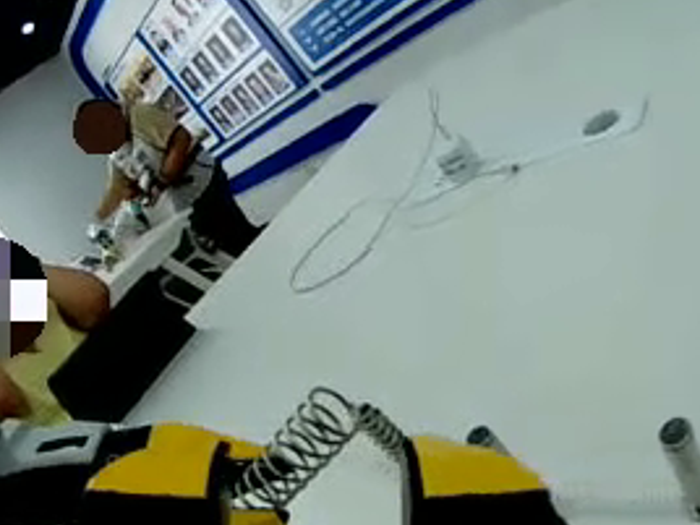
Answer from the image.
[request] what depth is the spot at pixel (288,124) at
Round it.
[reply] The camera is 3.5 metres from the spot at pixel (288,124).
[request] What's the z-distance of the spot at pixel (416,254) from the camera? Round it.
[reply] The spot at pixel (416,254) sits about 0.5 metres away.
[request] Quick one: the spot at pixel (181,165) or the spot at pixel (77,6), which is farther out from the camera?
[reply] The spot at pixel (77,6) is farther.
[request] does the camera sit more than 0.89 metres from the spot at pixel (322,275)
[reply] No
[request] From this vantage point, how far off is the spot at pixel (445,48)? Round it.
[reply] I'd estimate 2.5 metres.
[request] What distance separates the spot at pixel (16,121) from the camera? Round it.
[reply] 4.1 metres or so.
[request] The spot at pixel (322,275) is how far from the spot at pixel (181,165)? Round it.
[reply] My estimate is 2.0 metres.
